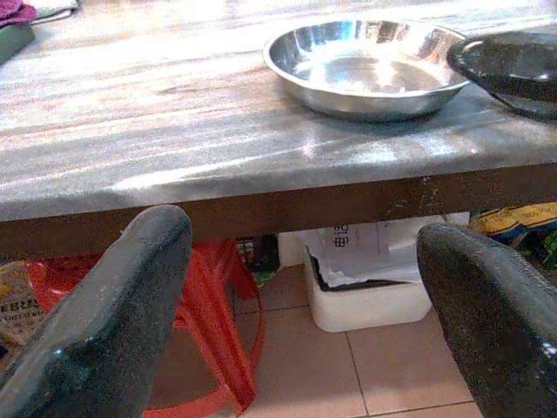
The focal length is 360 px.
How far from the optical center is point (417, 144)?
219 mm

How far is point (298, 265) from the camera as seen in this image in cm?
104.9

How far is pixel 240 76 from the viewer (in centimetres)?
29.7

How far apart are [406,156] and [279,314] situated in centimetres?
79.8

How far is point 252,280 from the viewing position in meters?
0.93

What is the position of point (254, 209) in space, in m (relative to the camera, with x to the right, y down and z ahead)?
(-0.017, 0.001, 0.224)

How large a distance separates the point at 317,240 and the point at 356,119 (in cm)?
55.9

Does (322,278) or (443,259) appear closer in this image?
(443,259)

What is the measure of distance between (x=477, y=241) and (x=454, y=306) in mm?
16

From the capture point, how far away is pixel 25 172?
8.61 inches

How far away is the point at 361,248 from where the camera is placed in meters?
0.76

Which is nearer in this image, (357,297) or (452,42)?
(452,42)

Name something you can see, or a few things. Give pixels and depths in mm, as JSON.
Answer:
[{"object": "red stool", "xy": [210, 323], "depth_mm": 546}]

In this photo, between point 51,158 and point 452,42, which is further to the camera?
point 452,42

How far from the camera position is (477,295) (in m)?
0.07

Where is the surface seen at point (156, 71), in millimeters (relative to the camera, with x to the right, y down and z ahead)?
(-113, -124, 319)

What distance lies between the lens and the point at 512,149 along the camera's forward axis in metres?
0.21

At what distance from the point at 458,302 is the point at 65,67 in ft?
1.29
